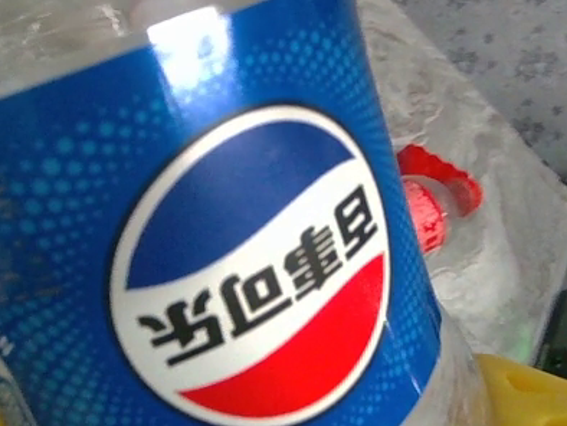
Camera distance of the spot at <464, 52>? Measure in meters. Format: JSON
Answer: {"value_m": 0.674}
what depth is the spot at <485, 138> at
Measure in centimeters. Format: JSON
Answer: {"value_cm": 57.0}
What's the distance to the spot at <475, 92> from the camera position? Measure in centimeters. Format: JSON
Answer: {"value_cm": 60.3}
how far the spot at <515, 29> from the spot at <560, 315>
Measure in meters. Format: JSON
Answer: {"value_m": 0.327}
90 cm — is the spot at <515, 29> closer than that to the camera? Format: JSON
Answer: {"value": true}
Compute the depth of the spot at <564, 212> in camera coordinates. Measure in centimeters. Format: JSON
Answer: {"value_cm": 58.5}
